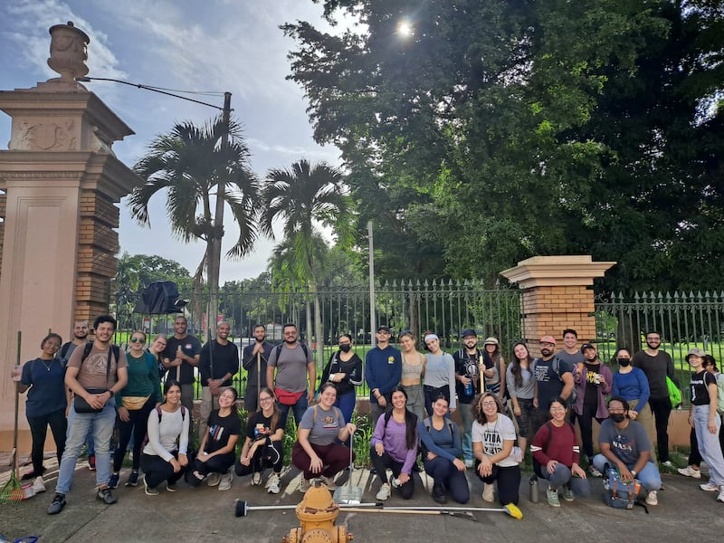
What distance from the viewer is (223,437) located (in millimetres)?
5055

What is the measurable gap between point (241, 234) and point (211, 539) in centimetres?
813

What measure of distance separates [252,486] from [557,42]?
39.5 feet

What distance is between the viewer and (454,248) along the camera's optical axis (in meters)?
13.8

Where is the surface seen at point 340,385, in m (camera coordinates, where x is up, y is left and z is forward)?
(-1.38, 0.26, 5.59)

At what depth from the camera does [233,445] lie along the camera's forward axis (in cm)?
505

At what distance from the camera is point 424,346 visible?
19.4 feet

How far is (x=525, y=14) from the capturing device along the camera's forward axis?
42.3ft

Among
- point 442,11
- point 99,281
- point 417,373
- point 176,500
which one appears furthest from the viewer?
point 442,11

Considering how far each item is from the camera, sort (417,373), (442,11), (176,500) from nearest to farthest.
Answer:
(176,500) → (417,373) → (442,11)

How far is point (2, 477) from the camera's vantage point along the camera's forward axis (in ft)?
17.2

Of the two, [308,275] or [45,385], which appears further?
[308,275]

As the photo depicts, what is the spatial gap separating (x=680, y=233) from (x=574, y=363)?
1005 centimetres

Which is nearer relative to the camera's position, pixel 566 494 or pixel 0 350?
pixel 566 494

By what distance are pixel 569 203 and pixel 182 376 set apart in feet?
36.0

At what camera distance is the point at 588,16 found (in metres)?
11.2

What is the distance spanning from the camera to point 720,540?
3.93m

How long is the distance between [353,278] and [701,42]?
29866 millimetres

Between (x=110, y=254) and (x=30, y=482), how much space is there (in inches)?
132

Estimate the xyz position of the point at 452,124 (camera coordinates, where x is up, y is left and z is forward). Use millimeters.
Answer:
(4487, -2748, 14180)

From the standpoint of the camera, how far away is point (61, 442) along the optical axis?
202 inches

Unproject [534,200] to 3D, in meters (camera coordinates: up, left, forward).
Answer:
(1.99, -4.82, 12.98)
